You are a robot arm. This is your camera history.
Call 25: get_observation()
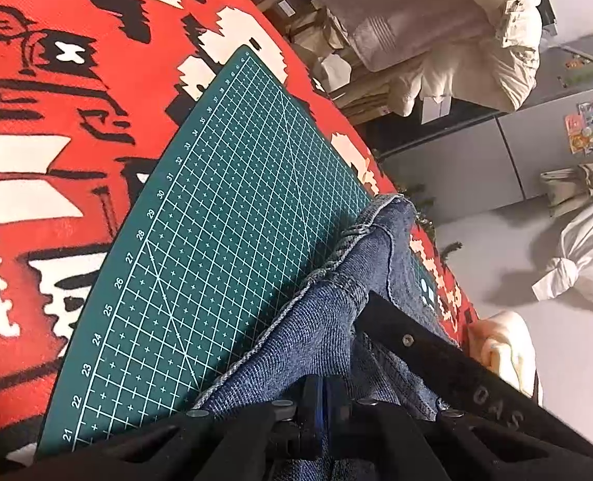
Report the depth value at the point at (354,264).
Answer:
About 7.0 inches
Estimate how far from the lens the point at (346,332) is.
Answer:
About 6.5 inches
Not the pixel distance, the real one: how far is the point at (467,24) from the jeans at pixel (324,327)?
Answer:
About 33.1 inches
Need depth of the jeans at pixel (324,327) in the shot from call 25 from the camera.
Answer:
About 6.3 inches
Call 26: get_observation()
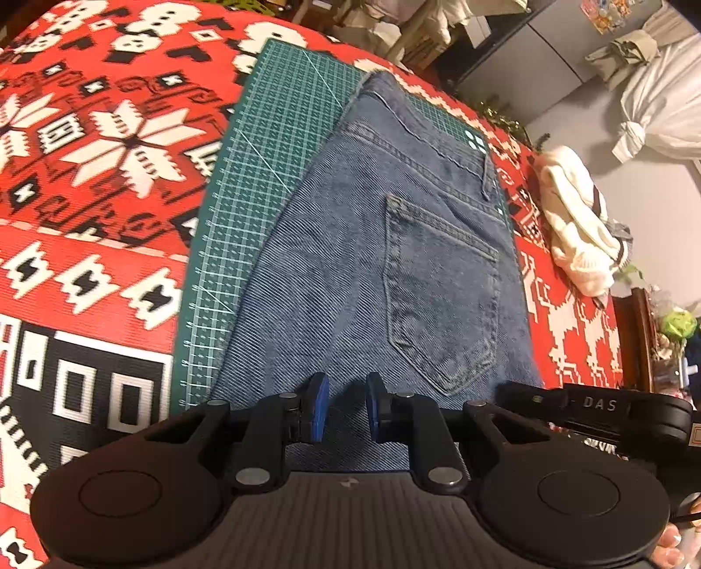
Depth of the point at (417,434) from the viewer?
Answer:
About 3.1 inches
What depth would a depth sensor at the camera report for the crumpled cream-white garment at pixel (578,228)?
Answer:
About 13.3 inches
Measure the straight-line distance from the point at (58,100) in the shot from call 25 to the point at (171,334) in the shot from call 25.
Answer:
About 3.8 inches
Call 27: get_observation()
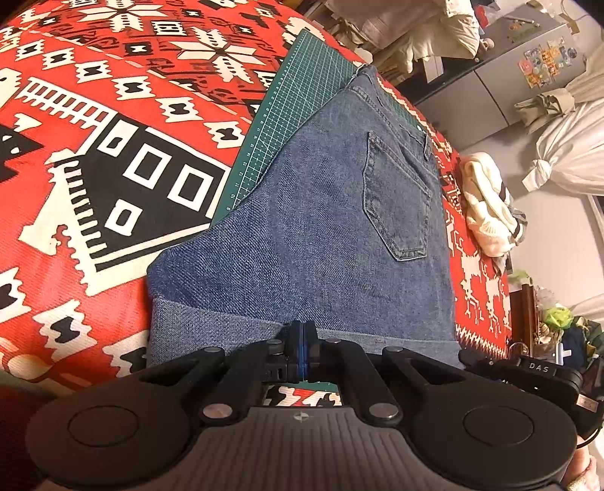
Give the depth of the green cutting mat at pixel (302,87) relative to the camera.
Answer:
About 10.4 inches
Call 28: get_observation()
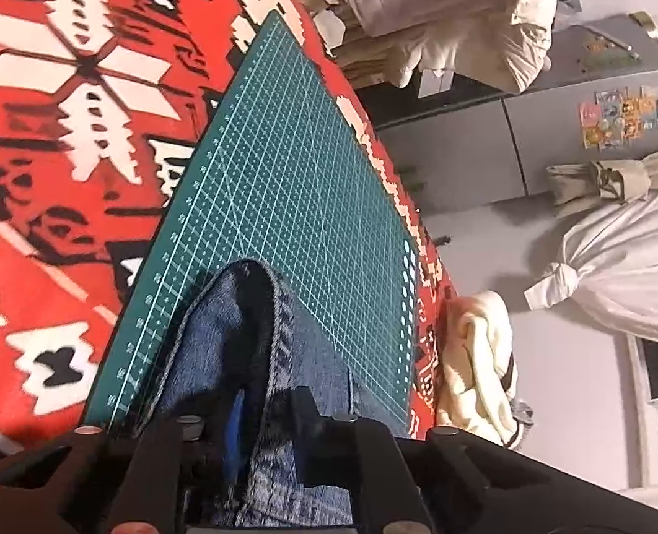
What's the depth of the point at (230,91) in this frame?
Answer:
About 9.1 inches
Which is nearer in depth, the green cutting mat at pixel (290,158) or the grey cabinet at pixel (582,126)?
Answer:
The green cutting mat
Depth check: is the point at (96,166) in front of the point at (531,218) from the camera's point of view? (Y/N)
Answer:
Y
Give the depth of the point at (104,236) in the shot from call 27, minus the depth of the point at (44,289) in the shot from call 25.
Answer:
1.3 inches
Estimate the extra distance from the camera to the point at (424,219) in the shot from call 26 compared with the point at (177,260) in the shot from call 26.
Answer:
About 2.5 inches
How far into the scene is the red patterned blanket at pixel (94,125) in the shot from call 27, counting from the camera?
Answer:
About 5.2 inches
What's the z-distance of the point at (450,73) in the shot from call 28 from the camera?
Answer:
About 63.2 inches
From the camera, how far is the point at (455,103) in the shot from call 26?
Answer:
About 14.6 inches
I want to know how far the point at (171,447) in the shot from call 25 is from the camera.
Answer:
About 2.7 inches
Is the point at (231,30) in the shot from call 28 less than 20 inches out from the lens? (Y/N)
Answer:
Y
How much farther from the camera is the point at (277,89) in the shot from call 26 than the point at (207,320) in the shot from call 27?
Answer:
3.9 inches
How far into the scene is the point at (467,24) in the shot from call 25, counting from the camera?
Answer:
About 27.8 inches
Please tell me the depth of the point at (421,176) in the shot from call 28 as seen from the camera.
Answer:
About 75.4 inches
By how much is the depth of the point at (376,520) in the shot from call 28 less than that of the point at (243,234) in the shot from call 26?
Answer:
4.7 inches
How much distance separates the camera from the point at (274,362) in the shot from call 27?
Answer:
About 4.0 inches
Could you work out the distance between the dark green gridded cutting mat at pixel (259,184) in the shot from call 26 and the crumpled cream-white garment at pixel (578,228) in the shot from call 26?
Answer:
About 15.1 inches
